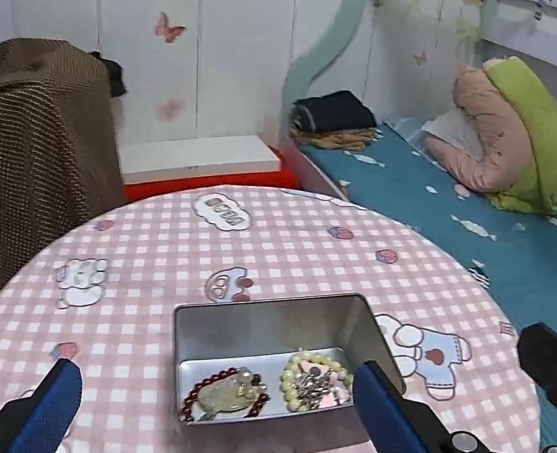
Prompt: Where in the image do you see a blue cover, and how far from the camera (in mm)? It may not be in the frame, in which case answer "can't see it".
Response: x=491, y=235, 1094mm

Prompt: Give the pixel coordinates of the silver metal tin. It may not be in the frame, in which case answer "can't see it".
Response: x=266, y=330

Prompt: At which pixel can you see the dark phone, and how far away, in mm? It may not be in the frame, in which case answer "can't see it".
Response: can't see it

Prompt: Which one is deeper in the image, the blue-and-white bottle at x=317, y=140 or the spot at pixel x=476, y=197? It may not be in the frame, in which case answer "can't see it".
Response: can't see it

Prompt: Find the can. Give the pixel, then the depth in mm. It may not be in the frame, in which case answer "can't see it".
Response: can't see it

